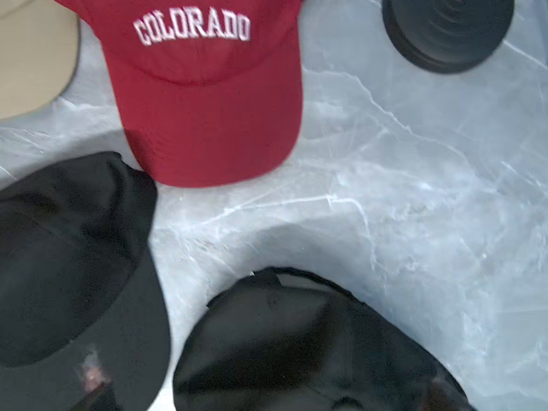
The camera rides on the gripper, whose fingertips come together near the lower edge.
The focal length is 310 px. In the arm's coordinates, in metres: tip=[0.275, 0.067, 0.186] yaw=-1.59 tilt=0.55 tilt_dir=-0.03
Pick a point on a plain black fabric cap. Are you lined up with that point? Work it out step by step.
Plain black fabric cap: at (300, 376)
Where the gripper would land: (270, 323)
Gap right in the image ≈ 0.016 m
Gap up in the image ≈ -0.021 m
Image right, in the arm's axes = (cos(yaw), sin(yaw)) = (cos(-1.59), sin(-1.59)) = (-0.019, -1.000)
Image up, in the arm's axes = (-sin(yaw), cos(yaw)) = (1.000, -0.019)
Move = gap right × image right + gap up × image up = 0.016 × (-0.019, -1.000) + (-0.021) × (1.000, -0.019) = (-0.021, -0.016) m
Target = tip + move = (0.275, 0.067) + (-0.021, -0.016) = (0.254, 0.051) m
Length of the move = √((-0.021)² + (-0.016)²) = 0.026 m
Lined up (within 0.02 m)? 0.026 ≥ 0.02, so no
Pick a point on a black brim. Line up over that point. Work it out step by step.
Black brim: at (14, 400)
Where the gripper would land: (270, 323)
Gap right in the image ≈ -0.206 m
Gap up in the image ≈ -0.071 m
Image right, in the arm's axes = (cos(yaw), sin(yaw)) = (cos(-1.59), sin(-1.59)) = (-0.019, -1.000)
Image up, in the arm's axes = (-sin(yaw), cos(yaw)) = (1.000, -0.019)
Move = gap right × image right + gap up × image up = -0.206 × (-0.019, -1.000) + (-0.071) × (1.000, -0.019) = (-0.067, 0.207) m
Target = tip + move = (0.275, 0.067) + (-0.067, 0.207) = (0.208, 0.274) m
Length of the move = √((-0.067)² + 0.207²) = 0.218 m
Already lined up (within 0.02 m)? 0.218 ≥ 0.02, so no
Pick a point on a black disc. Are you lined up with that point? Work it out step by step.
Black disc: at (446, 32)
Where the gripper would land: (270, 323)
Gap right in the image ≈ 0.151 m
Gap up in the image ≈ 0.222 m
Image right, in the arm's axes = (cos(yaw), sin(yaw)) = (cos(-1.59), sin(-1.59)) = (-0.019, -1.000)
Image up, in the arm's axes = (-sin(yaw), cos(yaw)) = (1.000, -0.019)
Move = gap right × image right + gap up × image up = 0.151 × (-0.019, -1.000) + 0.222 × (1.000, -0.019) = (0.219, -0.155) m
Target = tip + move = (0.275, 0.067) + (0.219, -0.155) = (0.494, -0.088) m
Length of the move = √(0.219² + (-0.155)²) = 0.268 m
Lined up (within 0.02 m)? 0.268 ≥ 0.02, so no
